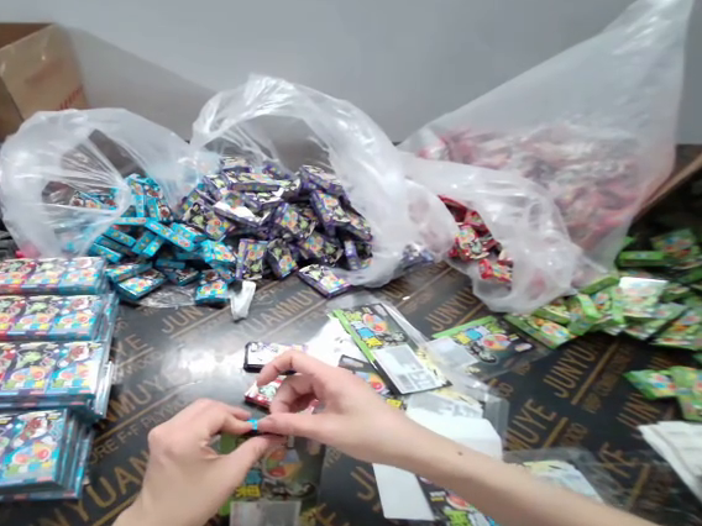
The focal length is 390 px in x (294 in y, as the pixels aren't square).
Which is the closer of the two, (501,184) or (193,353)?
(193,353)

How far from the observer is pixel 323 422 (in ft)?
0.85

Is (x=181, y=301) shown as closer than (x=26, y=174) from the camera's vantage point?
No

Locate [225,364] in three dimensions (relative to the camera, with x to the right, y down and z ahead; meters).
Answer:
(-0.161, 0.179, 0.476)

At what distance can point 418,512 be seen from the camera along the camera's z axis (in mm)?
404

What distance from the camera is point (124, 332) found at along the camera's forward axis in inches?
19.44

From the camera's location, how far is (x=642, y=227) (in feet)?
2.78

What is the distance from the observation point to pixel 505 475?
255mm

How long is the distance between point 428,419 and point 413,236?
35.7cm

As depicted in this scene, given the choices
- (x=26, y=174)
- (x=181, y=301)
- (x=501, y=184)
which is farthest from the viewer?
(x=501, y=184)

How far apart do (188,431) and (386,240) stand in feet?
1.61

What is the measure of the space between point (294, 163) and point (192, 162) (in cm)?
22.3

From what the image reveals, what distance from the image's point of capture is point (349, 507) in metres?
0.39

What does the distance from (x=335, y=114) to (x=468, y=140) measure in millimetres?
355

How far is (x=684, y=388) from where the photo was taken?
2.091 feet

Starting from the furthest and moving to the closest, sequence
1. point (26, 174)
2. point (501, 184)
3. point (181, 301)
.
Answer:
point (501, 184) → point (181, 301) → point (26, 174)

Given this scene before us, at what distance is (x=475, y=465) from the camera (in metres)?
0.26

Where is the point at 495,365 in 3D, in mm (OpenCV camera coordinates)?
(190, 195, 617)

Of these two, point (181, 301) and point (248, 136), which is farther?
point (248, 136)

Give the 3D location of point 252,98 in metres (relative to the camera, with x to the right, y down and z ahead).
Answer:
(-0.135, -0.290, 0.537)

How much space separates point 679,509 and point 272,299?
54.7cm

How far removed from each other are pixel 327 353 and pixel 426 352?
146 millimetres

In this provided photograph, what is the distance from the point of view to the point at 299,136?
0.82m
